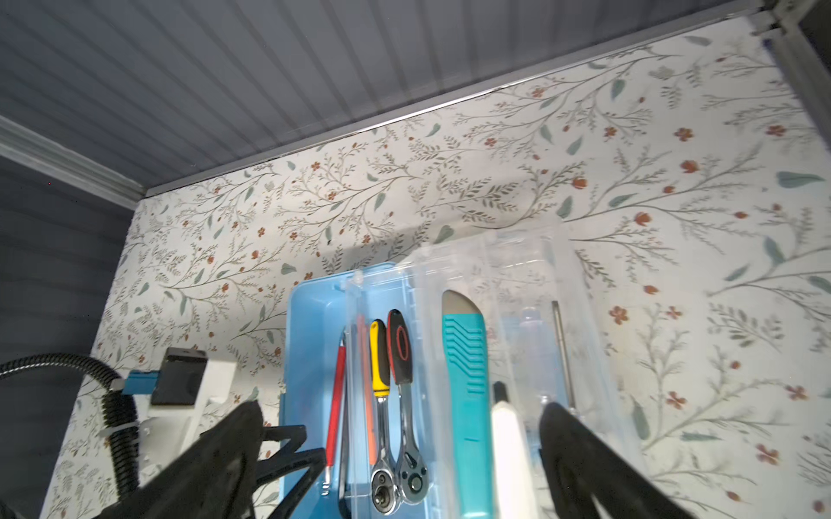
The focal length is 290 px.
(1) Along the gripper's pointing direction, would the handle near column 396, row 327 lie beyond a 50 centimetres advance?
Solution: Nope
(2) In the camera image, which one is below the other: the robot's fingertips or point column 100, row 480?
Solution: Point column 100, row 480
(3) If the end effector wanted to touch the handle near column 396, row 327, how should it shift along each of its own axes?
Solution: 0.2 centimetres to the left, 13.2 centimetres down, 19.9 centimetres forward
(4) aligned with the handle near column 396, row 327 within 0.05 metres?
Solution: Nope
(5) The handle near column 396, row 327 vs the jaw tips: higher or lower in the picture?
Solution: Higher
